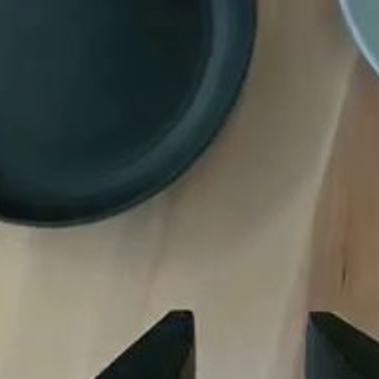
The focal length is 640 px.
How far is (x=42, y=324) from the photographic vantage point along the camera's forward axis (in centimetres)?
32.8

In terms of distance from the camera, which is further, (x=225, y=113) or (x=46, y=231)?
(x=46, y=231)

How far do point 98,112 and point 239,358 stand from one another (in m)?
0.139

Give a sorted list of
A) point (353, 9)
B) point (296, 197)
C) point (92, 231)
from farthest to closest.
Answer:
point (92, 231) → point (296, 197) → point (353, 9)

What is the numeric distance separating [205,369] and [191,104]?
0.419 ft

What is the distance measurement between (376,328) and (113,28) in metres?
0.192

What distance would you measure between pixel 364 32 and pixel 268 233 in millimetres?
99

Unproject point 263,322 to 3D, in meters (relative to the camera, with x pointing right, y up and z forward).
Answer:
(0.035, -0.063, 0.303)

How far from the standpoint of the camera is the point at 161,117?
31.3cm

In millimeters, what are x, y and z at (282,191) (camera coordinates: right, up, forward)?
(44, -1, 305)

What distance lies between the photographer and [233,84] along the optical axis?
11.48 inches

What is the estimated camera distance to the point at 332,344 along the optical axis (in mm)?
90

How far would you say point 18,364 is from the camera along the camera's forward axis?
1.079ft

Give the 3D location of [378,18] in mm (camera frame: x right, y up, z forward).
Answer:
(83, 75, 287)

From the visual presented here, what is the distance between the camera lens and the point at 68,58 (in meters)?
0.329

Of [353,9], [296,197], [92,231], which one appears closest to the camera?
[353,9]

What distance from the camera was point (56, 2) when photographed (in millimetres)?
333

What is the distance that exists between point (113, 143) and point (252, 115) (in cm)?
6.9

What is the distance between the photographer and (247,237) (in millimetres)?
308

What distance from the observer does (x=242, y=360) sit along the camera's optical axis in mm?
303

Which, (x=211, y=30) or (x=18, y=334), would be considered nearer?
(x=211, y=30)

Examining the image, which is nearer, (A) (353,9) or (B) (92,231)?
(A) (353,9)

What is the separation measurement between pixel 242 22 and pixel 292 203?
0.281 ft
